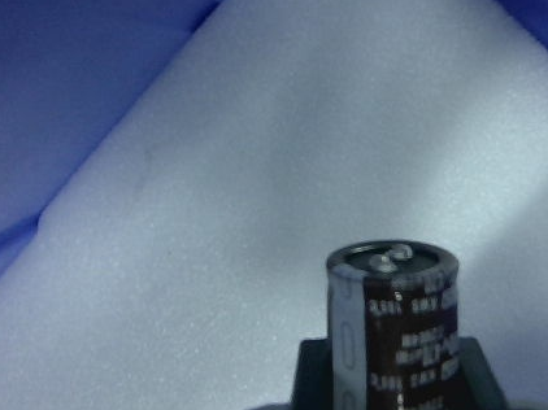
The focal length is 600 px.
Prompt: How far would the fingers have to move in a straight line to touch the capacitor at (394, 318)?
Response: 3.5cm

